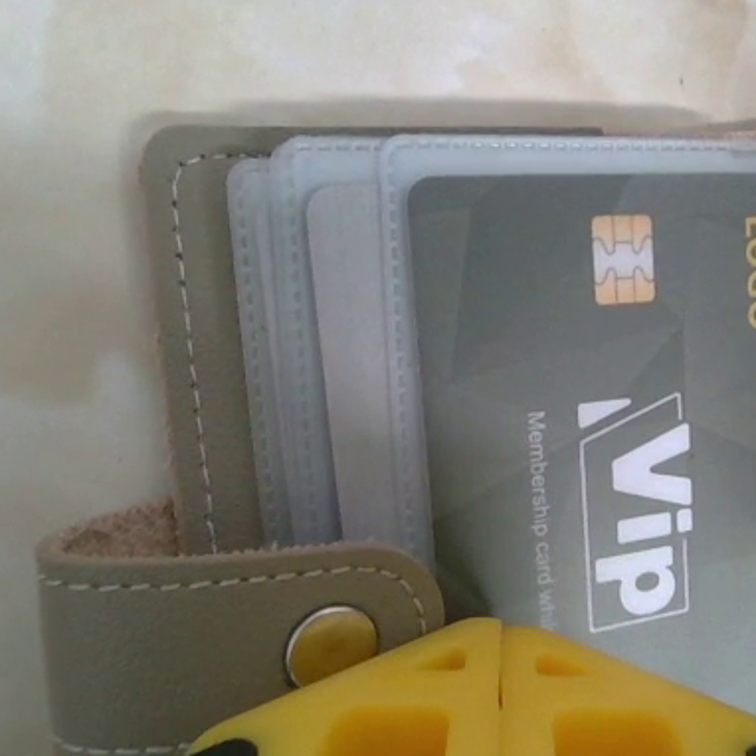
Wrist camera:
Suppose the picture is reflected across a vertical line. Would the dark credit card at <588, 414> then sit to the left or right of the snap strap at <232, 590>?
Left.
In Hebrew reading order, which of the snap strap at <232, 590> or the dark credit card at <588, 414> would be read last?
The snap strap.
